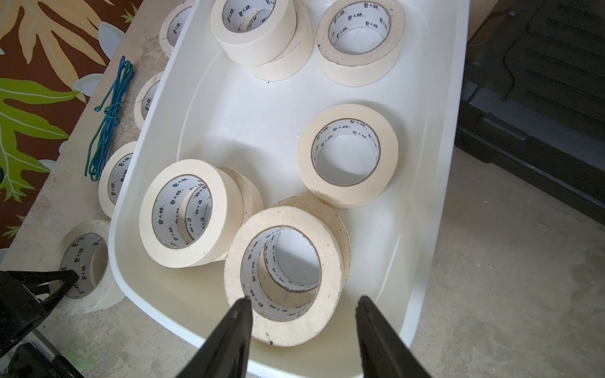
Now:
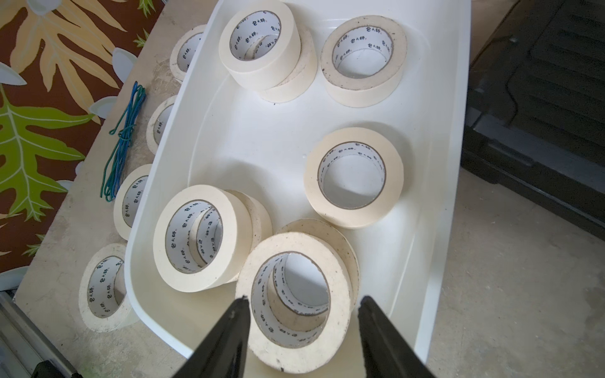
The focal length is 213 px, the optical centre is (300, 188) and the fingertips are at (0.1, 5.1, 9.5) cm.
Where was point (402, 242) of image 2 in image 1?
[395, 220]
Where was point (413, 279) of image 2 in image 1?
[404, 259]
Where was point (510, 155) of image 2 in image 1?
[505, 130]
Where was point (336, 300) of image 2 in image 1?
[327, 273]
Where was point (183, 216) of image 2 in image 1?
[171, 193]
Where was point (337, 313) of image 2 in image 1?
[328, 286]
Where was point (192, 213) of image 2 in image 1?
[180, 189]
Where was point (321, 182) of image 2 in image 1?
[314, 160]
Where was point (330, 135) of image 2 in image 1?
[324, 112]
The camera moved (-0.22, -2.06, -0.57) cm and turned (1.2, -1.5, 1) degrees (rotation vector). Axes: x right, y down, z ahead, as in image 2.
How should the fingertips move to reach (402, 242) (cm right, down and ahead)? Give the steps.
Same point in image 1: (395, 220)
Lens distortion: small, but non-square pixels can throw off triangulation
Depth by eye ≈ 24.5 cm
Right of the camera ≈ 11.8 cm
Down from the camera ≈ 5.8 cm
Offset = (right, down, depth) - fingertips = (11.8, 5.8, 24.5) - (0.1, 5.1, 9.5) = (11.7, 0.7, 15.0) cm
Would closing now pinch that exact spot? no
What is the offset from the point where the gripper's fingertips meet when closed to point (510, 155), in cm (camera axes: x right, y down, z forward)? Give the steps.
Same point in image 1: (505, 130)
Lens distortion: small
With the camera's turn undone = (505, 130) rotated by (-1.2, 1.5, -1) degrees = (514, 130)
Disparity in y = 130 - 155 = -25 px
Pixels from centre = 130 - 188 = -58 px
Depth = (focal length * move down - pixels from centre * move ahead) / disparity = (213 * (-2.06) - (-58) * (-0.57)) / (-25) = (-438.78 - 33.06) / (-25) = -471.84 / (-25) = 18.9 cm
Right of the camera ≈ 18.7 cm
Down from the camera ≈ -2.7 cm
Offset = (right, down, depth) - fingertips = (18.7, -2.7, 18.9) - (0.1, 5.1, 9.5) = (18.6, -7.8, 9.4) cm
Would closing now pinch that exact spot? no
